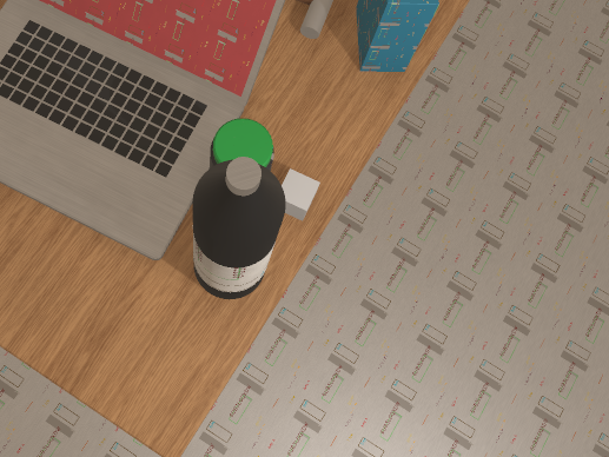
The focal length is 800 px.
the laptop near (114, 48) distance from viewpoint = 1025 millimeters
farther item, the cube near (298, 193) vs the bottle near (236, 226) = the cube
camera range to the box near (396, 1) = 919 millimeters
